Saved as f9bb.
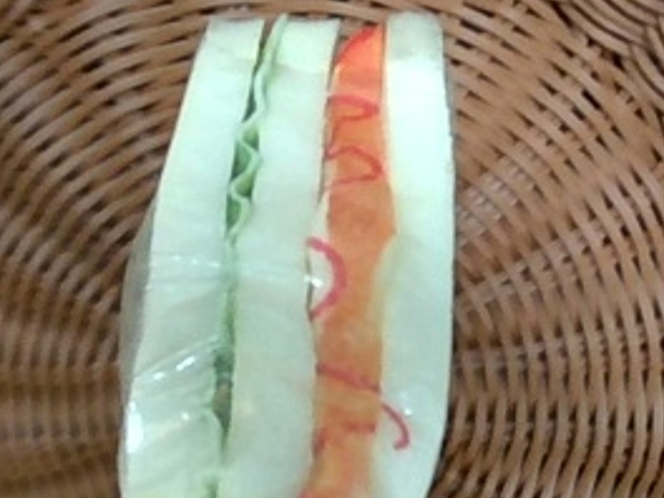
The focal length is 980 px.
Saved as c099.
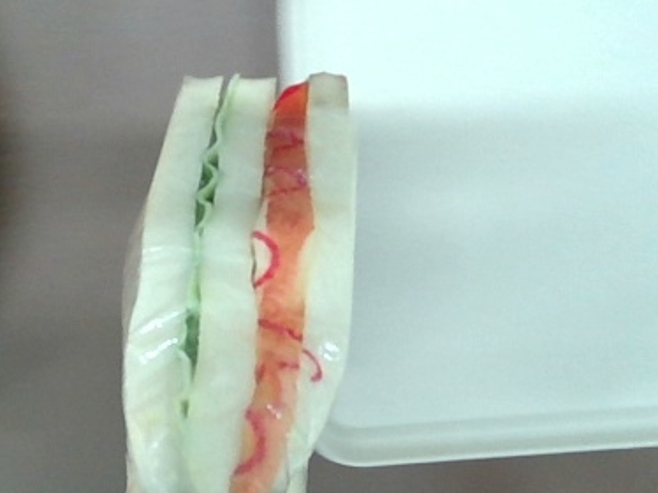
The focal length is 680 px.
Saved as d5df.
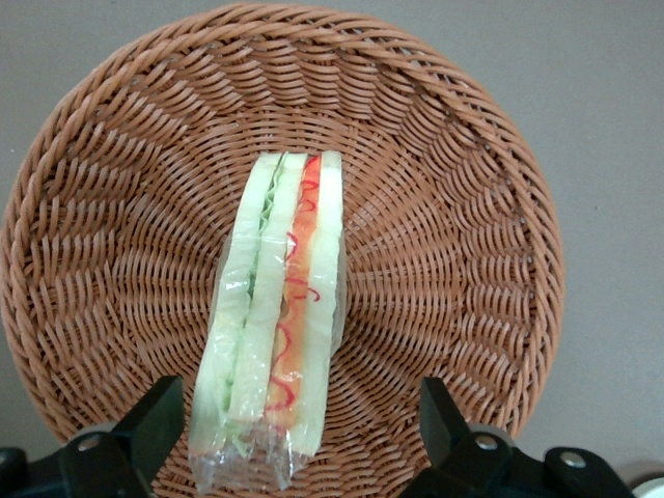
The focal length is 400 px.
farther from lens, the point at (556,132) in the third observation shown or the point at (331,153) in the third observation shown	the point at (556,132) in the third observation shown
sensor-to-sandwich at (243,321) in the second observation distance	145 millimetres
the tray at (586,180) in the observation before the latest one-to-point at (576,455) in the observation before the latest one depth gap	55 millimetres
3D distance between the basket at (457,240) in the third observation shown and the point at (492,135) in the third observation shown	74 millimetres
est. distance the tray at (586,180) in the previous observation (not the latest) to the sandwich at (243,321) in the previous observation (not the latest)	246 millimetres
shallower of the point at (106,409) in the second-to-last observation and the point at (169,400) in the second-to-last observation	the point at (169,400) in the second-to-last observation
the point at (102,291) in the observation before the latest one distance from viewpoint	333 millimetres
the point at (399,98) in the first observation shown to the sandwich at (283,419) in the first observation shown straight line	59 millimetres
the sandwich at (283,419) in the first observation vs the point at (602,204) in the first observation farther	the point at (602,204) in the first observation
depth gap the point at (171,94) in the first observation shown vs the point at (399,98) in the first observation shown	69 millimetres
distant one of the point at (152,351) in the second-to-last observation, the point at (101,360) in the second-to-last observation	the point at (101,360) in the second-to-last observation
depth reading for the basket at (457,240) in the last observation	246 millimetres
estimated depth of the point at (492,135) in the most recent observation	191 millimetres
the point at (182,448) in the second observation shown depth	134 millimetres
